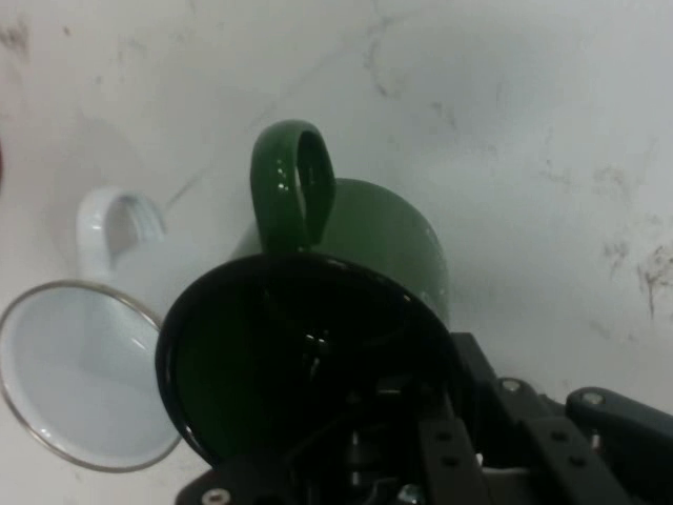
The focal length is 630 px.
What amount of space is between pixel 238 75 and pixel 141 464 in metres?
0.185

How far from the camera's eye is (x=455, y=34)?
0.260m

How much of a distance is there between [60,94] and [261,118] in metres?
0.100

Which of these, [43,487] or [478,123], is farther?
[43,487]

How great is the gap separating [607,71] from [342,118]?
109 mm

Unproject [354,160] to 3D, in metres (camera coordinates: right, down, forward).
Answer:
(0.008, -0.041, 0.287)

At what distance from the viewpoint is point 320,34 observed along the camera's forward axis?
0.271m

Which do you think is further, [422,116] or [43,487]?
[43,487]

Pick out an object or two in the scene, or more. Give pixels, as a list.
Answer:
- green mug (368, 237)
- white mug (79, 368)

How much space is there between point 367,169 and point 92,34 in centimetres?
14.0

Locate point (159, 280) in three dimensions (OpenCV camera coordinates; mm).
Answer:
(-90, 14, 324)

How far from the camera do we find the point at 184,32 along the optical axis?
0.283 metres

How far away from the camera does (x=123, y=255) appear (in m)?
0.306

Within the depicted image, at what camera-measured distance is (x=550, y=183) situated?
27.3 cm

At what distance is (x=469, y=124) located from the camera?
27.1 centimetres

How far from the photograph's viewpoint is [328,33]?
0.887 ft

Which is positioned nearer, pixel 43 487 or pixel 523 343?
pixel 523 343

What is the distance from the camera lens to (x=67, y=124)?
1.021 ft
